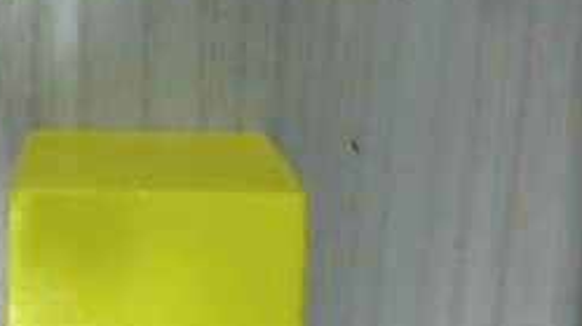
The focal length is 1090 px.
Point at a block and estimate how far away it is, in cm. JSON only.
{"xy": [156, 245], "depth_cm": 17.1}
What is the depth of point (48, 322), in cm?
17.0
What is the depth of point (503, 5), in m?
0.220
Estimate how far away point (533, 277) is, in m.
0.226
